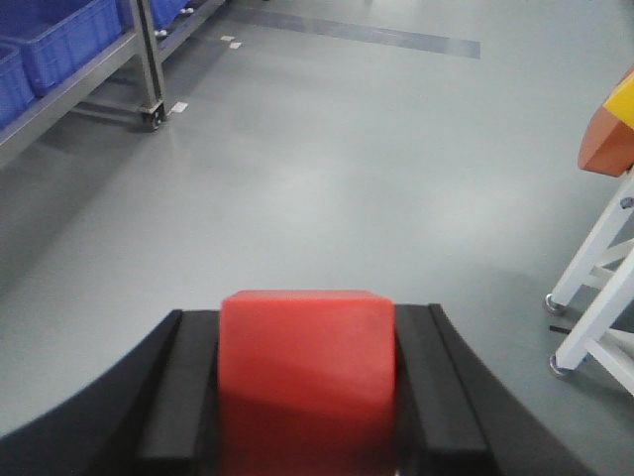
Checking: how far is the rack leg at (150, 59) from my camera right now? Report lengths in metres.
Roughly 1.717 m from the viewpoint.
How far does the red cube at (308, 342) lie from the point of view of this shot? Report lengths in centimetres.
Roughly 9.4 cm.
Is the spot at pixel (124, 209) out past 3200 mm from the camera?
No
